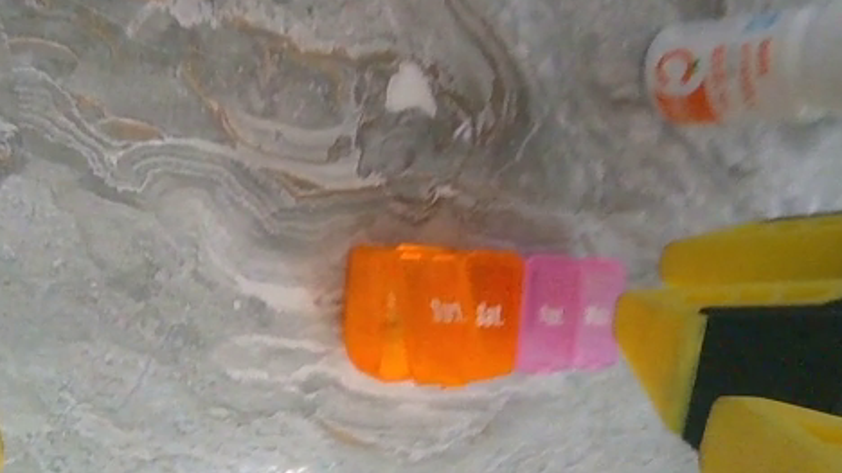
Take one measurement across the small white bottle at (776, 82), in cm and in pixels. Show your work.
Actual span: about 4.2 cm
Edge pixels: (772, 12), (779, 122)
Span in pixels = sqrt((779 - 772)^2 + (122 - 12)^2) = 110 px
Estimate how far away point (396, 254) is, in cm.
20.9
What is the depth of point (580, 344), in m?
0.240
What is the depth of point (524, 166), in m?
0.267
